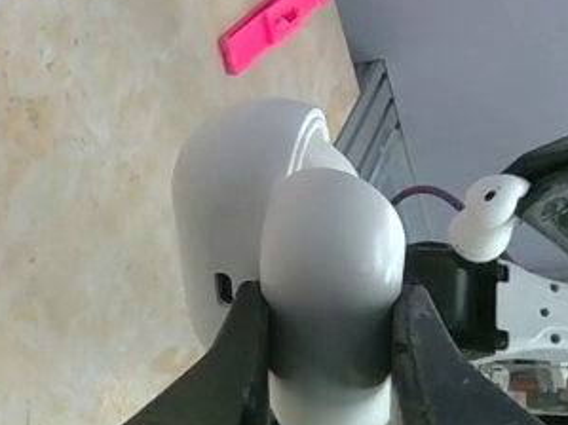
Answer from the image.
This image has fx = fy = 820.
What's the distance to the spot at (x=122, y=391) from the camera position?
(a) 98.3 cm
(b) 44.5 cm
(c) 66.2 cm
b
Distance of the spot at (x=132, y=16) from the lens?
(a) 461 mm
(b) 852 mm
a
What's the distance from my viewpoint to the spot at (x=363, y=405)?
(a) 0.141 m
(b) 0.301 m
a
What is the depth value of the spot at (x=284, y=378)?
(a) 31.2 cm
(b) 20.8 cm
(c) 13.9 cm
c
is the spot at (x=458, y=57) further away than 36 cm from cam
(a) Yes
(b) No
a
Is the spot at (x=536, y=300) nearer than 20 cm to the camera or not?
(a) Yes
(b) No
b
